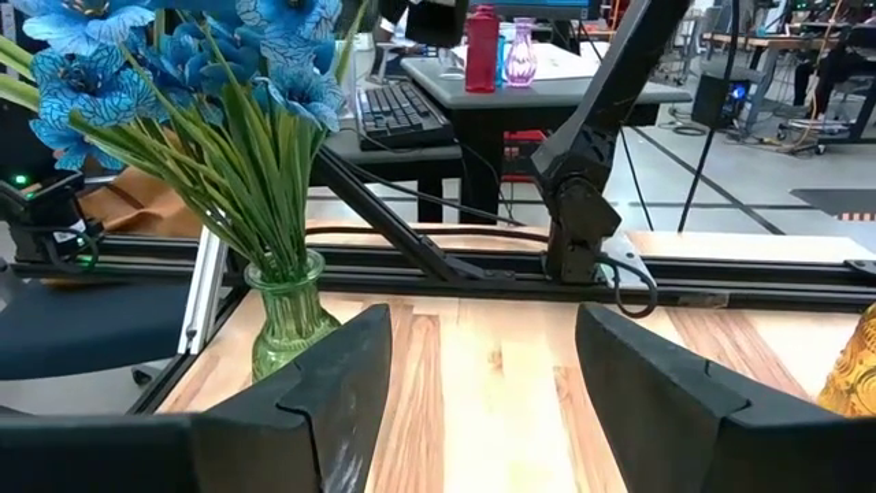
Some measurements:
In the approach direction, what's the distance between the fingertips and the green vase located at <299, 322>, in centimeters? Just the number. 16.0
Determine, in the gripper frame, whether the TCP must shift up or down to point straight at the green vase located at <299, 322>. down
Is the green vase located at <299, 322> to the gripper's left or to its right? left
